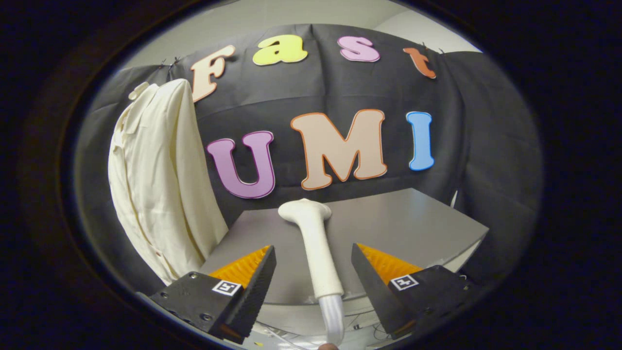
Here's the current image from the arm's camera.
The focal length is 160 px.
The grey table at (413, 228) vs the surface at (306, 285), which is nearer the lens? That's the surface at (306, 285).
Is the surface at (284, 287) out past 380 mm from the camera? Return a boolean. false
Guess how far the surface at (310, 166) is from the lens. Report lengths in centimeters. It's about 54.4 cm away.
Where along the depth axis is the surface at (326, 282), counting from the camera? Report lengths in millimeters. It's roughly 152 mm from the lens.
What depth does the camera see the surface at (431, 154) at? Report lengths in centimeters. Roughly 54.9 cm.
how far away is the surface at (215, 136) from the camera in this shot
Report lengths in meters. Approximately 0.511 m.
